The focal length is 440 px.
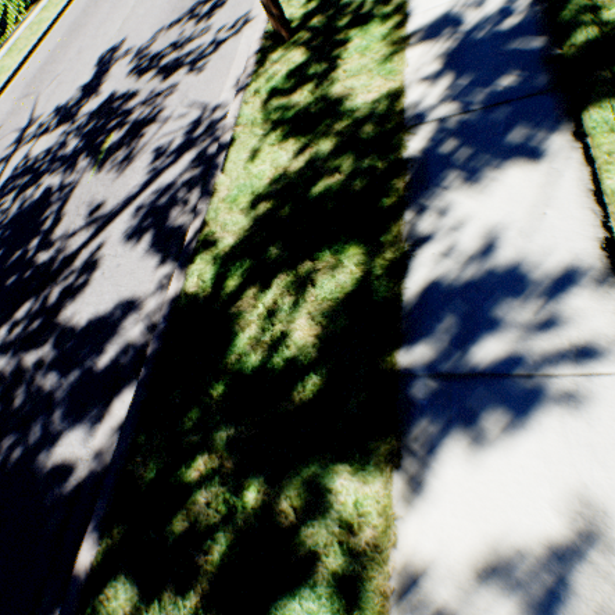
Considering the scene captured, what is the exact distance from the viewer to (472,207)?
10.4 ft

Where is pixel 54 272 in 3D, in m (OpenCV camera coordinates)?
(-3.12, -0.43, 5.14)

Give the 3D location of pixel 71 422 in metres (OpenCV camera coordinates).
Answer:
(-2.09, 1.01, 3.79)

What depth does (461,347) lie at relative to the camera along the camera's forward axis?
273 cm

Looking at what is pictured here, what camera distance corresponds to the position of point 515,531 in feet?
7.29

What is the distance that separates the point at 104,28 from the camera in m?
9.84

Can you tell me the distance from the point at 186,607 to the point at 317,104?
171 inches

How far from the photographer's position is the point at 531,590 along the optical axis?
82.9 inches

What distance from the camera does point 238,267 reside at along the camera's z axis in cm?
378

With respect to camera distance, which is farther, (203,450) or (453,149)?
(453,149)

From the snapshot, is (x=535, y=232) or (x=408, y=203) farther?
(x=408, y=203)

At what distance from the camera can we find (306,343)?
313cm

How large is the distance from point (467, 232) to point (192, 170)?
3.34 m

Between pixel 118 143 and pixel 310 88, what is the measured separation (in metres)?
3.25

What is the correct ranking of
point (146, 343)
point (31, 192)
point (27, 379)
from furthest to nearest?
point (31, 192)
point (27, 379)
point (146, 343)

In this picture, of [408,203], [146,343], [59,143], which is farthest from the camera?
[59,143]

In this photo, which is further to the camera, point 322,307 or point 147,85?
point 147,85

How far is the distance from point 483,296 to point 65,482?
3.42 metres

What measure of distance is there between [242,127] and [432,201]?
2.61 m

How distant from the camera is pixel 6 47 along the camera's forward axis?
534 inches

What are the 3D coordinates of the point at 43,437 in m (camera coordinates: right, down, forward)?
(-2.37, 1.17, 3.82)

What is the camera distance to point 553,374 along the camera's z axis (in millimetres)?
2486

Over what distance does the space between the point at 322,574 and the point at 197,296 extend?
7.43ft
